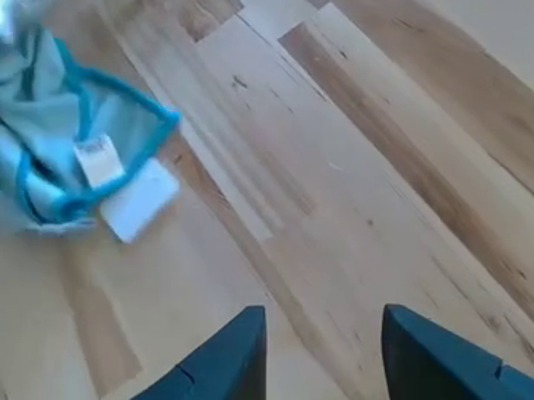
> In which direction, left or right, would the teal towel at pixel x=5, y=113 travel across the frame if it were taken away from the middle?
Left
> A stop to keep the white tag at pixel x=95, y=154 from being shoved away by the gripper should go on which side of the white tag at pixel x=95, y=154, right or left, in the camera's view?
Left
